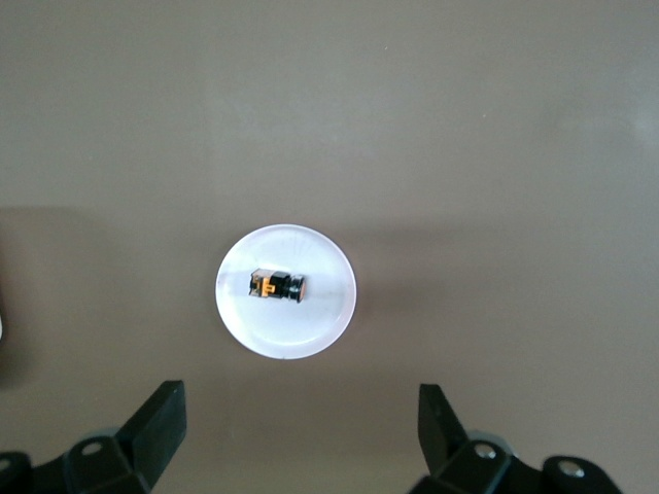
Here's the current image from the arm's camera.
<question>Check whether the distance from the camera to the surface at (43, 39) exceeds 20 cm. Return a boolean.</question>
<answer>true</answer>
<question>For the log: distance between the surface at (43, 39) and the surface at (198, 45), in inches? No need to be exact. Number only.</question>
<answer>7</answer>
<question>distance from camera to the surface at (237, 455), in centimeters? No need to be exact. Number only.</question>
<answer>59</answer>
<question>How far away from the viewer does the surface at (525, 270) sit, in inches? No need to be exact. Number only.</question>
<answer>21</answer>
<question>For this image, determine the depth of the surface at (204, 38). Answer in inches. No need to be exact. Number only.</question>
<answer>19</answer>
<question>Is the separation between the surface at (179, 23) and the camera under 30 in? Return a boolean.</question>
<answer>true</answer>
